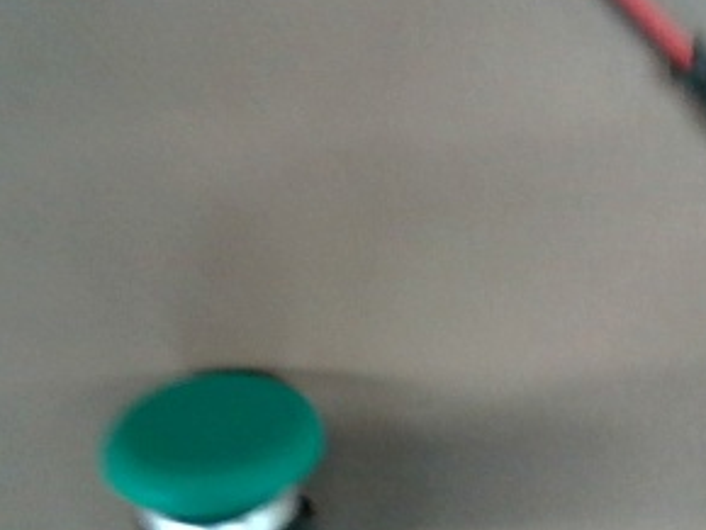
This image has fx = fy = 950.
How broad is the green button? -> 3.9cm
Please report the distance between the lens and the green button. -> 16.8cm
